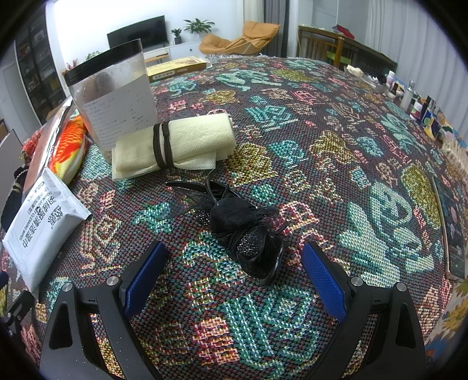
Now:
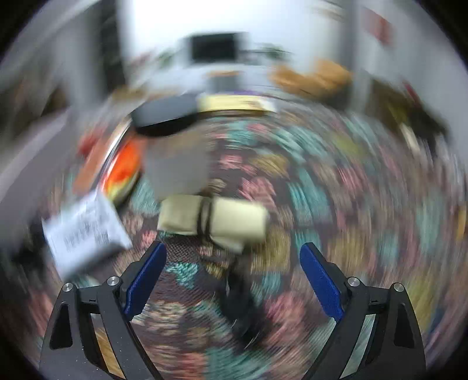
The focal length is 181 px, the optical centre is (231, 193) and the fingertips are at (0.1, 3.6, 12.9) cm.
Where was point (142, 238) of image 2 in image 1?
[100, 202]
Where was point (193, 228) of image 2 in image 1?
[151, 159]
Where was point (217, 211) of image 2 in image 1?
[173, 129]
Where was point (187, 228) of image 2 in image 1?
[144, 162]
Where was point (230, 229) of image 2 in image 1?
[194, 141]
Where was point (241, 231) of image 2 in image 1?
[208, 140]
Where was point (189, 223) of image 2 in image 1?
[146, 154]
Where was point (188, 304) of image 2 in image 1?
[173, 253]
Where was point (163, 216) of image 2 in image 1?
[115, 161]
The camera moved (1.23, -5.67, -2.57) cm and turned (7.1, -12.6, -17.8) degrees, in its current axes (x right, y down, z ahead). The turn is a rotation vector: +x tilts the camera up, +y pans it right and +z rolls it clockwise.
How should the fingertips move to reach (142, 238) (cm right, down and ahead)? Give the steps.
In image 1: (100, 202)
Lens distortion: too large to triangulate
Depth by eye ≈ 18.5 cm
Right of the camera ≈ -10.2 cm
Down from the camera ≈ 5.1 cm
Offset = (right, down, depth) − fingertips = (-10.2, 5.1, 18.5) − (0.1, 3.6, 12.9) = (-10.3, 1.5, 5.6) cm
Between the fingers? no
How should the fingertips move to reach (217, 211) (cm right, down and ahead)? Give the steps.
In image 1: (173, 129)
Lens distortion: too large to triangulate
Depth by eye ≈ 16.7 cm
Right of the camera = (x − centre x) × depth ÷ focal length = (217 − 231) × 16.7 ÷ 181 = -1.3 cm
Down from the camera = (y − centre y) × depth ÷ focal length = (211 − 193) × 16.7 ÷ 181 = 1.7 cm
Offset = (right, down, depth) − fingertips = (-1.3, 1.7, 16.7) − (0.1, 3.6, 12.9) = (-1.4, -1.9, 3.8) cm
Between the fingers? no
